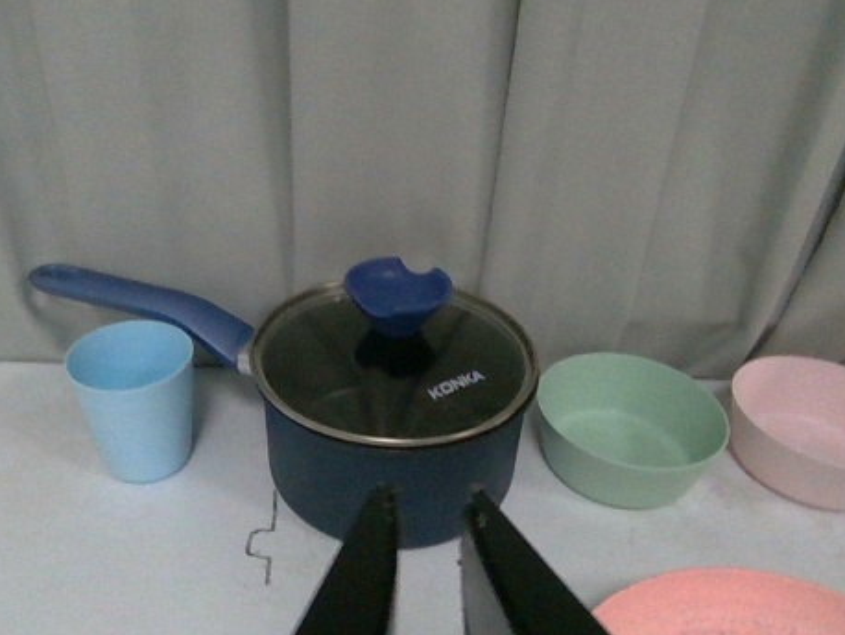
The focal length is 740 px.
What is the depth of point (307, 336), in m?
0.451
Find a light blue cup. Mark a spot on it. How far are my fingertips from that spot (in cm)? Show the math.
Where the fingertips would meet: pixel (411, 491), depth ≈ 10.2 cm
Light blue cup: pixel (144, 443), depth ≈ 45.2 cm
Ahead = object depth - fingertip depth = 45.2 - 10.2 = 35.0 cm
Right of the fingertips ≈ -13.3 cm
Down from the fingertips ≈ 4.5 cm
Distance = √(ahead² + right² + down²) = √(35.0² + (-13.3)² + 4.5²) = 37.7 cm
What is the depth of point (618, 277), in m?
0.498
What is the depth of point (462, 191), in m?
0.461
